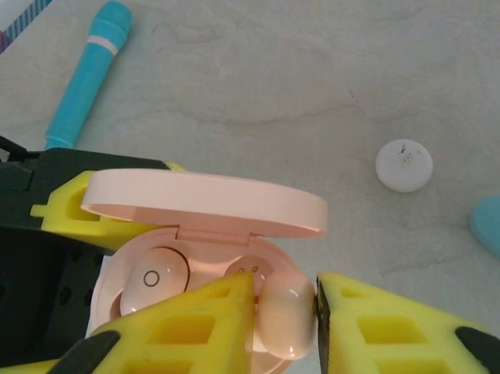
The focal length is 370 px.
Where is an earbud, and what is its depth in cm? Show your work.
Pixel: (159, 277)
Edges: (124, 287), (186, 262)
Size in the image = √((186 - 124)² + (287 - 262)²) = 67 px
True size ≈ 1.7 cm
Depth = focal length × true size / size in the image = 370 × 1.7 / 67 = 9.4 cm
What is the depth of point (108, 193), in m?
0.078
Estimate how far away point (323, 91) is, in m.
0.401
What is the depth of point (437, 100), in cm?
36.7
